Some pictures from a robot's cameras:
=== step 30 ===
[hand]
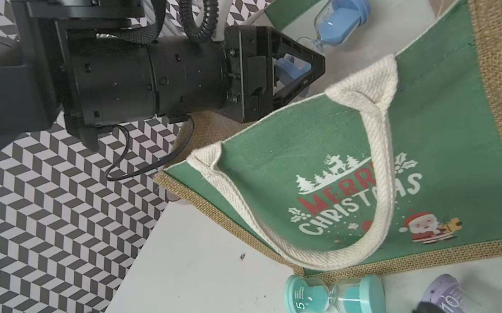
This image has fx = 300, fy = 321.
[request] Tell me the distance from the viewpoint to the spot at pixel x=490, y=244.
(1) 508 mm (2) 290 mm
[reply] 2
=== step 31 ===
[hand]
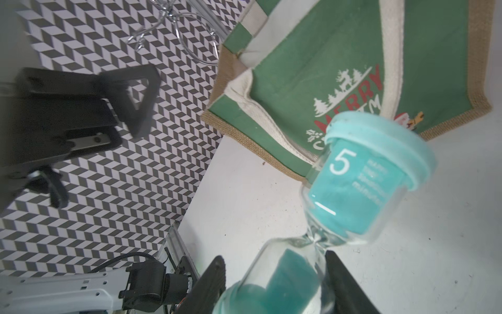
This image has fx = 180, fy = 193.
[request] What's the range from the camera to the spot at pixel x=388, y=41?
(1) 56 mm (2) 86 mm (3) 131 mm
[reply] 3
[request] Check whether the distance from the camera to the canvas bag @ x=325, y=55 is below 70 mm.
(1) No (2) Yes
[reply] 1
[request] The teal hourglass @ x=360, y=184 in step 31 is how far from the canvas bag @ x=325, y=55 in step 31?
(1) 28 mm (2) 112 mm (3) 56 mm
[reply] 2
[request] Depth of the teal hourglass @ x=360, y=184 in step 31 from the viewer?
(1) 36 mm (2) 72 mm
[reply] 2
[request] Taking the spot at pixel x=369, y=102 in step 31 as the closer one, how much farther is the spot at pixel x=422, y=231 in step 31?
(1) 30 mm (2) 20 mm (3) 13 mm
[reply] 1
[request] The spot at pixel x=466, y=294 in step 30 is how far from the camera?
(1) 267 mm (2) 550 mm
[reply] 1
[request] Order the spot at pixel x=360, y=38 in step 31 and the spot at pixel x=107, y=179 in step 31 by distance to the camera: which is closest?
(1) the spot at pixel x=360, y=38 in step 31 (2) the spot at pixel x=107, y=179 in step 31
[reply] 1
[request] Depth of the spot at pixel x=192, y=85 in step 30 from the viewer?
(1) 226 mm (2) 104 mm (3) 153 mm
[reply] 1
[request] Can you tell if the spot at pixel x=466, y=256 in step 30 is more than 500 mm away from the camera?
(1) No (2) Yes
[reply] 1
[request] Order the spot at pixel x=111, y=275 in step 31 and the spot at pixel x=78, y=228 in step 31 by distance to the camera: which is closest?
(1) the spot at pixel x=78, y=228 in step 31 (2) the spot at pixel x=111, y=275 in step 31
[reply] 2
